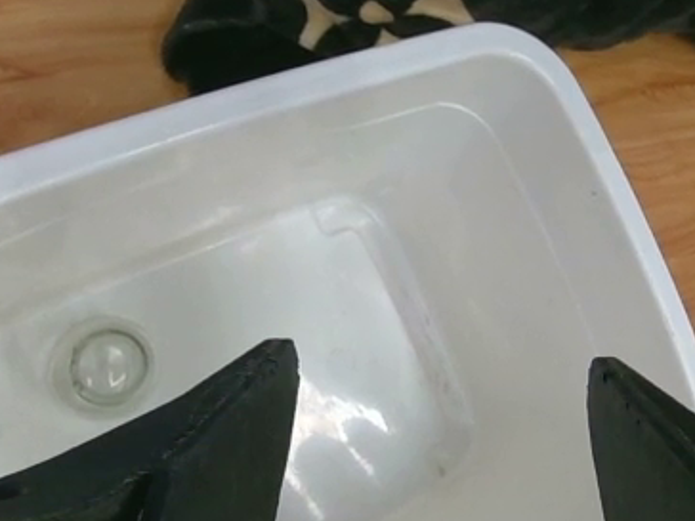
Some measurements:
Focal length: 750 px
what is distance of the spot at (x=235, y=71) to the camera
~435 millimeters
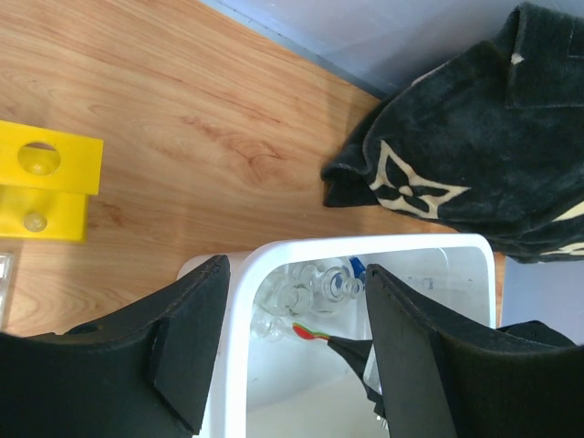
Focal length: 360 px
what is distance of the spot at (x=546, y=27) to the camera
~294 millimeters
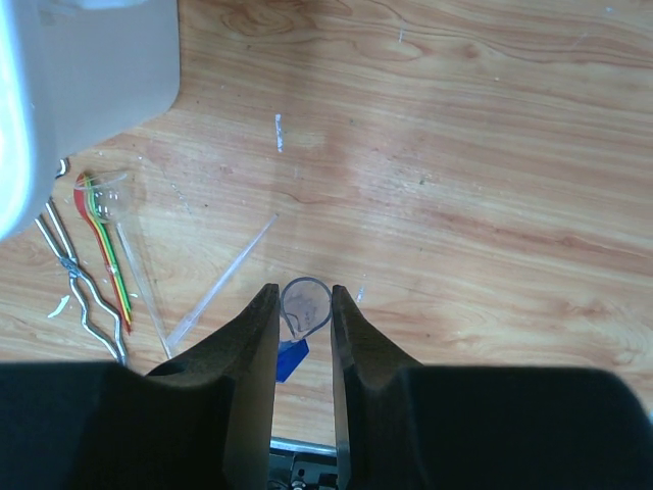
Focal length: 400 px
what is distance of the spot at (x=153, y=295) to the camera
~336 millimeters
